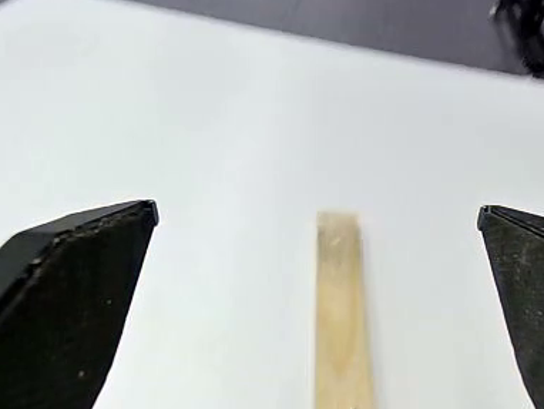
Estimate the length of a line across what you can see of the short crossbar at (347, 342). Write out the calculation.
Real size ≈ 2.6 cm
Edge pixels: (314, 344), (368, 342)
Size in the image = √((368 − 314)² + (344 − 342)²) = 54 px
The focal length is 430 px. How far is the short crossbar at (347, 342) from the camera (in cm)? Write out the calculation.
Distance from the camera = focal length × real size / size in the image = 430 × 2.6 / 54 = 20.7 cm
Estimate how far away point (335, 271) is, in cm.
23.3
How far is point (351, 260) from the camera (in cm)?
23.8
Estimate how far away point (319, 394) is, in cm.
18.8
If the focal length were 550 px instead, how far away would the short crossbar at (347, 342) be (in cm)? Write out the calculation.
Distance from the camera = focal length × real size / size in the image = 550 × 2.6 / 54 = 26.5 cm
